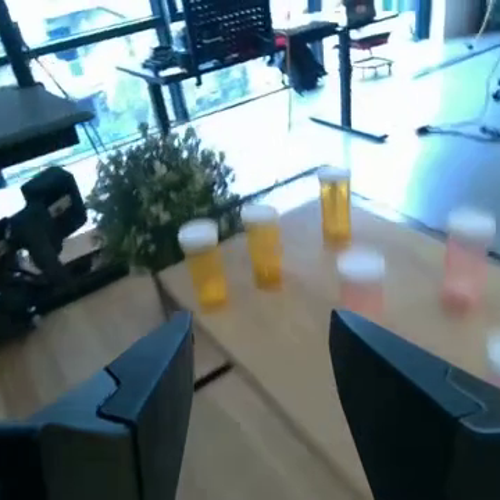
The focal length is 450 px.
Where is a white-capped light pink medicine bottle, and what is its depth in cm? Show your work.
Location: (470, 222)
Endpoints: (464, 311), (473, 208)
Size in the image = sqrt((473 - 464)^2 + (311 - 208)^2) = 103 px
Actual size: about 6.6 cm
Depth = focal length * actual size / size in the image = 450 * 6.6 / 103 = 28.8 cm
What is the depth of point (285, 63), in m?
3.67
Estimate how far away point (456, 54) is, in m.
4.14
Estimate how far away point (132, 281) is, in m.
0.64
